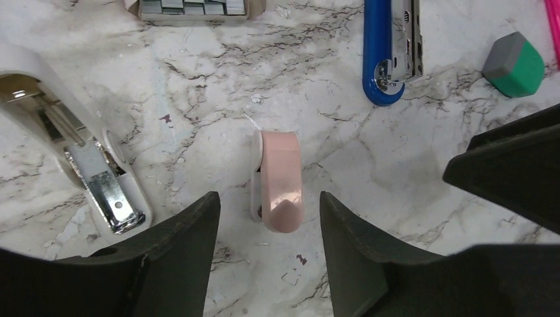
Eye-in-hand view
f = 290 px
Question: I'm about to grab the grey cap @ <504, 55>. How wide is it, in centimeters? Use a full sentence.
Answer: The real width of the grey cap @ <504, 55> is roughly 2.6 cm.

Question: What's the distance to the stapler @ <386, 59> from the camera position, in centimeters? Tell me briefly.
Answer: The stapler @ <386, 59> lies at roughly 22.2 cm from the camera.

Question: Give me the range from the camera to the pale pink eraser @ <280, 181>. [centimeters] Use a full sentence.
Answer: From the lens, the pale pink eraser @ <280, 181> is about 16.9 cm away.

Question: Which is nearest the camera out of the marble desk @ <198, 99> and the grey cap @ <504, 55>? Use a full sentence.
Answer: Of the marble desk @ <198, 99> and the grey cap @ <504, 55>, the shallower in depth is the marble desk.

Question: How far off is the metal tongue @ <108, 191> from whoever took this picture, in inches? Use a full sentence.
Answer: Relative to the camera, the metal tongue @ <108, 191> sits at a depth of 6.2 in.

